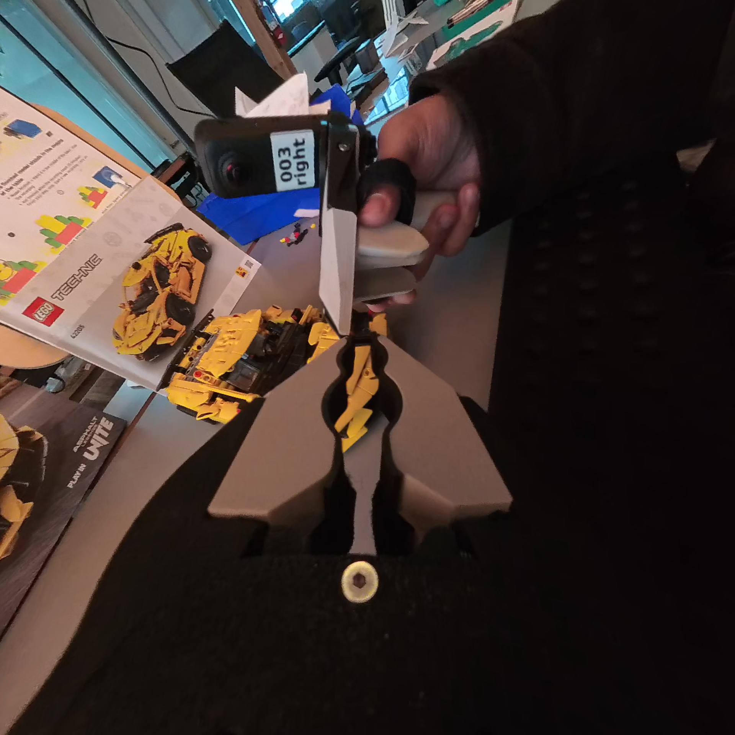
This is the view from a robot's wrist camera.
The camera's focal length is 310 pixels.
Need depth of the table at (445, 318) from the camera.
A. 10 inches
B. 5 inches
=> A
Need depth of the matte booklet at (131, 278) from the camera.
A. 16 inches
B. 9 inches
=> A
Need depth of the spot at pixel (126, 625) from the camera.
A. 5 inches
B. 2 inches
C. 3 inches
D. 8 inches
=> B
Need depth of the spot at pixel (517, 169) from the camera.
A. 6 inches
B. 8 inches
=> B
